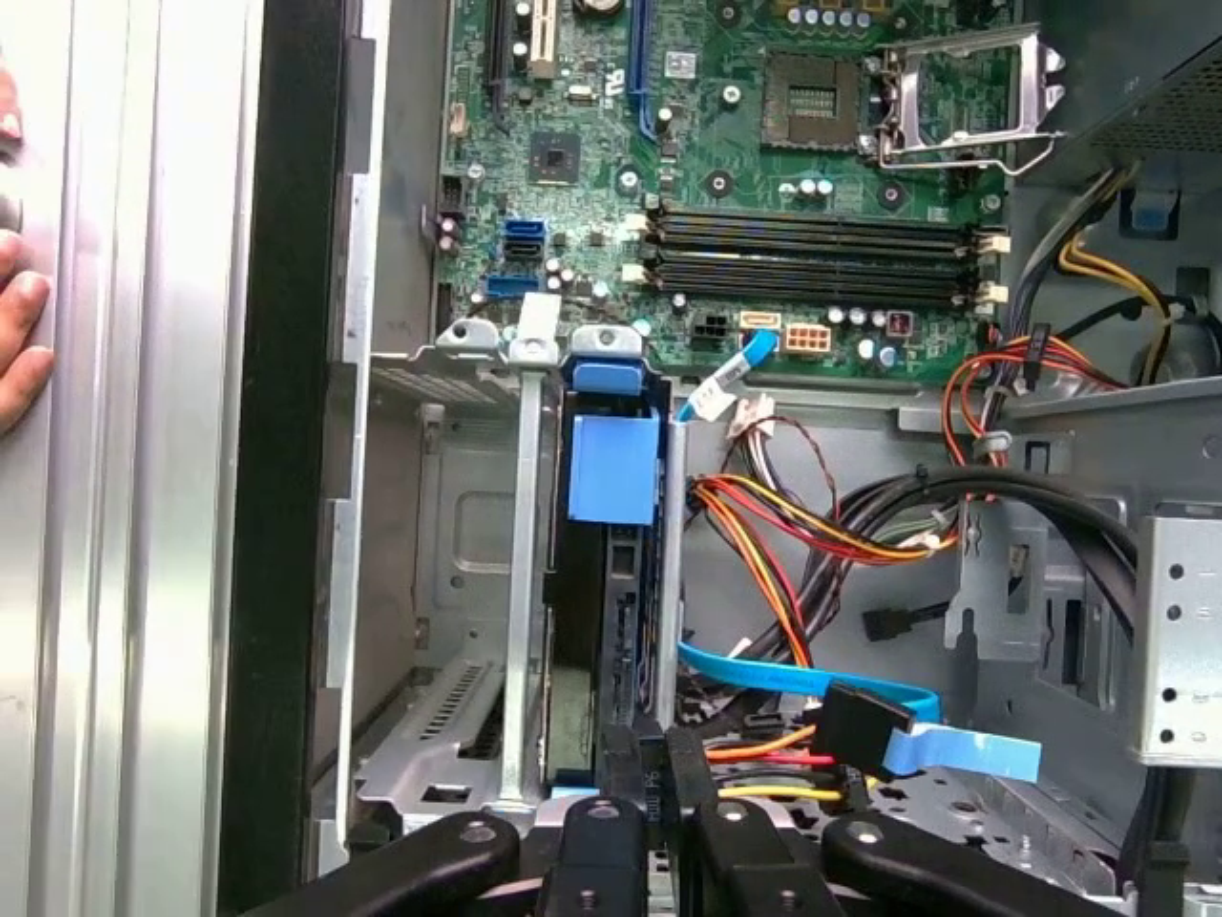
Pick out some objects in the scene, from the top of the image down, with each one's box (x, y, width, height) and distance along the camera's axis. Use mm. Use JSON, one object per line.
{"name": "green motherboard", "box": [437, 0, 575, 382], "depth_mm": 328}
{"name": "silver metal bracket", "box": [876, 23, 189, 153], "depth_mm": 324}
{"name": "multicolored wire bundle", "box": [1058, 231, 116, 155], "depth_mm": 298}
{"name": "silver metal bracket", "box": [508, 292, 53, 77], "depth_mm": 188}
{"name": "silver metal bracket", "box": [435, 317, 65, 40], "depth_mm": 185}
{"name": "black cable connector", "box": [1022, 323, 30, 69], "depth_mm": 289}
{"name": "silver metal bracket", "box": [569, 325, 76, 34], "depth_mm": 185}
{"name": "blue flat cable", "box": [676, 331, 103, 91], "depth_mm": 280}
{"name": "multicolored wire bundle", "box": [941, 336, 184, 130], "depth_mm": 290}
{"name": "multicolored wire bundle", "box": [689, 418, 264, 249], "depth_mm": 336}
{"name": "silver metal bracket", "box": [943, 499, 103, 164], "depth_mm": 286}
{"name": "silver metal bracket", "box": [1128, 506, 94, 262], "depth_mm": 182}
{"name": "black cable connector", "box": [861, 608, 52, 34], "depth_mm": 341}
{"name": "blue flat cable", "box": [680, 642, 259, 80], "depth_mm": 165}
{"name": "silver metal bracket", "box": [357, 657, 147, 176], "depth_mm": 210}
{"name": "black cable connector", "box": [813, 682, 100, 97], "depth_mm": 142}
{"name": "multicolored wire bundle", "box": [706, 726, 138, 76], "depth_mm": 170}

